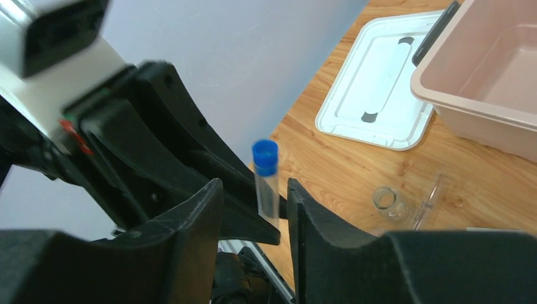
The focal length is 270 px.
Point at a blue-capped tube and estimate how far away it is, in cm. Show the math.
Position in the image: (265, 147)
Edge pixels: (255, 184), (277, 183)
Apparent span = sqrt((277 - 255)**2 + (184 - 183)**2) = 22 px
Actual span ~ 1.2 cm
Depth = focal length * actual span / apparent span = 270 * 1.2 / 22 = 14.7 cm
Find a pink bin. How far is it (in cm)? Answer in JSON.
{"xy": [474, 77], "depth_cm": 40.5}
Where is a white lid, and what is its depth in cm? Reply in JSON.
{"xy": [372, 113], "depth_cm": 52.5}
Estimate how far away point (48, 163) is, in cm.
17.4
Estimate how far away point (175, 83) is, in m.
0.15
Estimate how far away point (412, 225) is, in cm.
40.0
